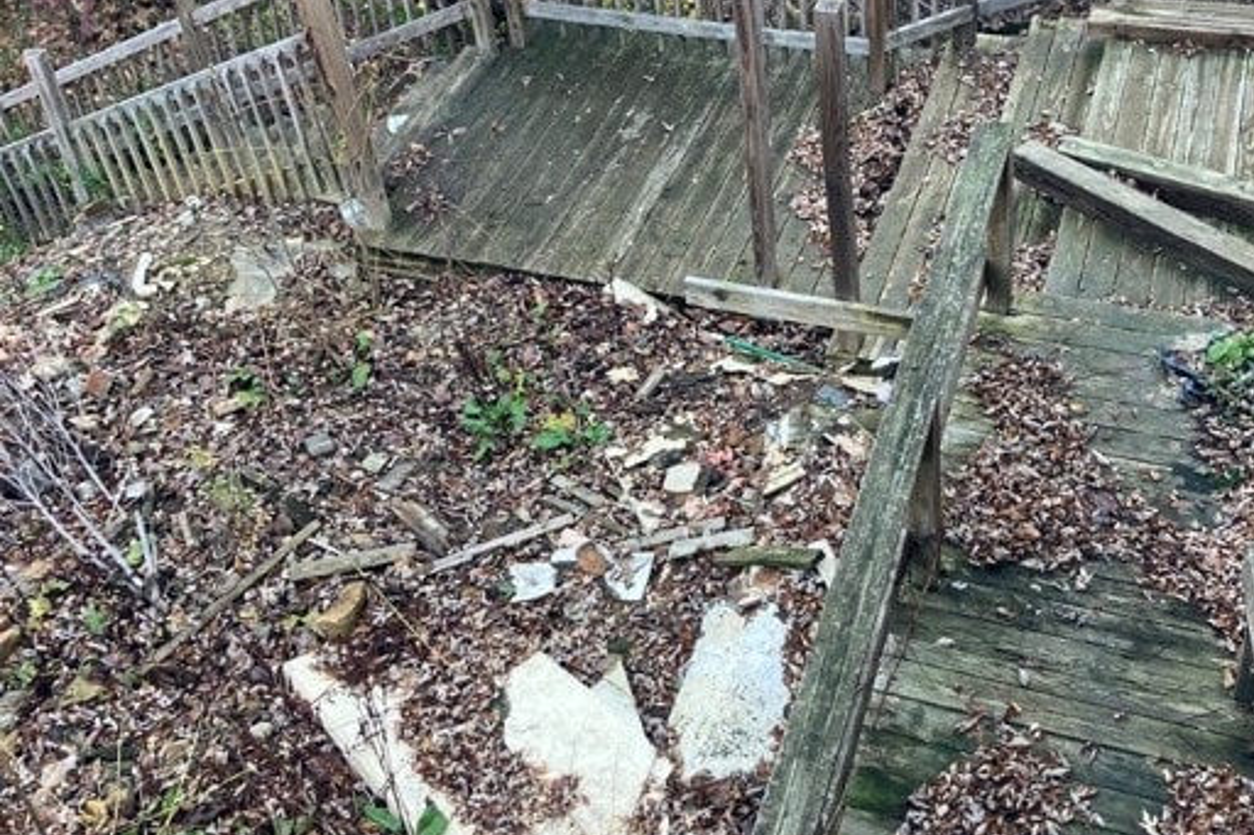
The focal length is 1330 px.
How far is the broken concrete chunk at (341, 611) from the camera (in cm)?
521.1
